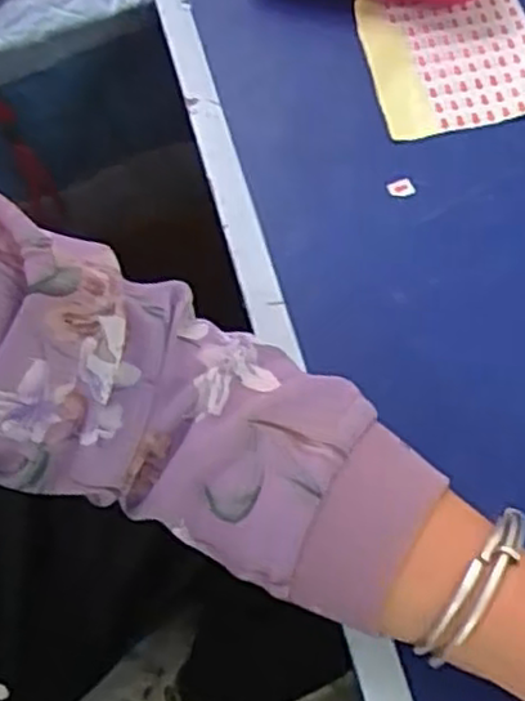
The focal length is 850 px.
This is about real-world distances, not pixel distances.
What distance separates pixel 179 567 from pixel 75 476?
0.852 feet

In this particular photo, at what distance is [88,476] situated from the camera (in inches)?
13.78

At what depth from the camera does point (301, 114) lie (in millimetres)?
492

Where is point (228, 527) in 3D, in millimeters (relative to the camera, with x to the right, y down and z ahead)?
(-14, 72, 350)

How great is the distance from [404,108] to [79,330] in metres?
0.253

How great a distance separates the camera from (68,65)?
580 mm

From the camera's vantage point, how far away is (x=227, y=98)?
50.6 centimetres

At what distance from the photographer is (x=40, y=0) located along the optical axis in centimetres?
56.9

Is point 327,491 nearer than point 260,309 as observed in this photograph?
Yes

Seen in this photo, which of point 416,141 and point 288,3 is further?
point 288,3

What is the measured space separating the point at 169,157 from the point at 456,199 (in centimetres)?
30.2

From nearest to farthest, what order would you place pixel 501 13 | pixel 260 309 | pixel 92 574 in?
1. pixel 260 309
2. pixel 501 13
3. pixel 92 574

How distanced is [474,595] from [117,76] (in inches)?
19.66

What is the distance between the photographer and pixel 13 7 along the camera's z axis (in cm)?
56.8

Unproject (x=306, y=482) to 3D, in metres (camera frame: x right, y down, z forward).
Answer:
(0.017, 0.052, 0.333)

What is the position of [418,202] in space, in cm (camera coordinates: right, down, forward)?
(8.6, -8.1, 46.4)

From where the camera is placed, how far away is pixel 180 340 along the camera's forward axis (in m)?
0.370

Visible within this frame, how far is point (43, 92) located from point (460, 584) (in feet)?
1.460

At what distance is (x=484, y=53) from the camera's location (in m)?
0.498

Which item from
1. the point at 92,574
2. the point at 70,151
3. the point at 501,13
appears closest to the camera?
the point at 501,13

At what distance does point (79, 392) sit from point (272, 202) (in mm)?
187

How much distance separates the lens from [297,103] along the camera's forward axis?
0.494 meters
